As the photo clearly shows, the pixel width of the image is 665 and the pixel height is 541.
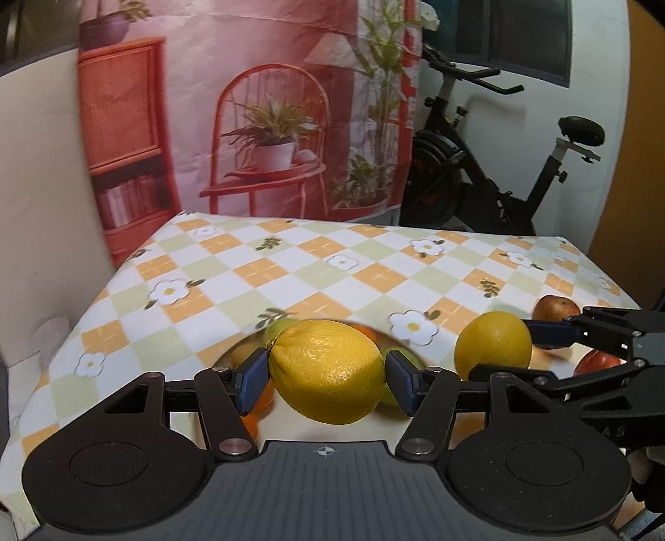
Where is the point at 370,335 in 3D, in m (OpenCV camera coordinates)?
(0.039, 0.048, 0.274)

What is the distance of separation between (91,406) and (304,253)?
0.345m

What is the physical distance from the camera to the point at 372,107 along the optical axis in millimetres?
1043

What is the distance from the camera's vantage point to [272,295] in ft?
1.216

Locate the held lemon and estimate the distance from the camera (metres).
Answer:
[328, 373], 0.129 metres

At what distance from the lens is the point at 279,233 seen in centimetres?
50.9

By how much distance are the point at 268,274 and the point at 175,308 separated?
131mm

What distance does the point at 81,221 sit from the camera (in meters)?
0.762

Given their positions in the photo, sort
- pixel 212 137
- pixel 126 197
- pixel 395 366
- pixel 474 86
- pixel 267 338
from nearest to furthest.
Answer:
pixel 395 366, pixel 267 338, pixel 126 197, pixel 212 137, pixel 474 86

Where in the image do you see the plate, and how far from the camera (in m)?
[233,354], 0.253 m

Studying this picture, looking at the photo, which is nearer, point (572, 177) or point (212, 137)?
point (212, 137)

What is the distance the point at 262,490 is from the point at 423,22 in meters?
1.974

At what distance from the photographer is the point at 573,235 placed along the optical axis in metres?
1.145

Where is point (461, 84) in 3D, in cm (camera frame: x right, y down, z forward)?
(71.4, -104.0, 129.4)

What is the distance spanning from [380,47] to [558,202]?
106.3cm

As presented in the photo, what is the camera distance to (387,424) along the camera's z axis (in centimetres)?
22.9

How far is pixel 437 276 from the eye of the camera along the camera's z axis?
422mm

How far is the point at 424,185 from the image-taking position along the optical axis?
1.396 m
